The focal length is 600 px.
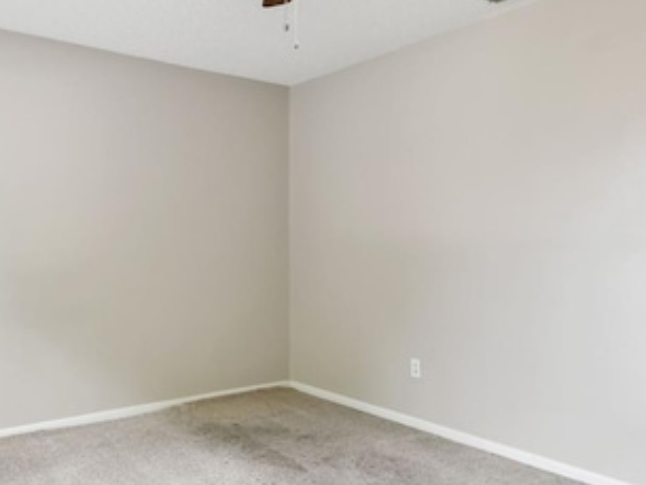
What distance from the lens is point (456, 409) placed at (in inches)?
147

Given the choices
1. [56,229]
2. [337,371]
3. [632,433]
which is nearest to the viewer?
[632,433]

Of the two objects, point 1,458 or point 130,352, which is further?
point 130,352

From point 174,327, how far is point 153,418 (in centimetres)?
65

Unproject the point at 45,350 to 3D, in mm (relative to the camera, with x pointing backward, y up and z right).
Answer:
(-3577, -676, -1742)

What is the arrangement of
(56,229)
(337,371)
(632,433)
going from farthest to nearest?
(337,371), (56,229), (632,433)

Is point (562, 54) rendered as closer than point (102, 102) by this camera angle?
Yes

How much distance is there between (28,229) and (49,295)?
0.43 metres

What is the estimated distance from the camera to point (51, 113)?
361 centimetres

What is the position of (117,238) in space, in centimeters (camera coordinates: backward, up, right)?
(-393, 3, -140)

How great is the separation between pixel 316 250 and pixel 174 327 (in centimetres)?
123

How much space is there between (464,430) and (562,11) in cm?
236

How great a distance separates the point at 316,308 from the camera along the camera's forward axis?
15.4 ft

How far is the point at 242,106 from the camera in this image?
15.2 feet

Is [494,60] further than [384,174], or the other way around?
[384,174]

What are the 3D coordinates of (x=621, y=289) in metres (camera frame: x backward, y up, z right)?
(-3.06, -0.22, 1.39)

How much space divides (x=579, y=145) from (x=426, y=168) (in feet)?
3.12

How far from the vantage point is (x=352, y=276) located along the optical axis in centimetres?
440

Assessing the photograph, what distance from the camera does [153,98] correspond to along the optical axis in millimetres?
4104

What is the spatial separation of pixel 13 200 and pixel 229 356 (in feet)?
6.42

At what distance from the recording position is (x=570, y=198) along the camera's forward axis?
127 inches

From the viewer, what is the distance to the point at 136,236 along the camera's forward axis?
4.02 meters

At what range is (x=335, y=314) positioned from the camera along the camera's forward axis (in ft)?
14.9
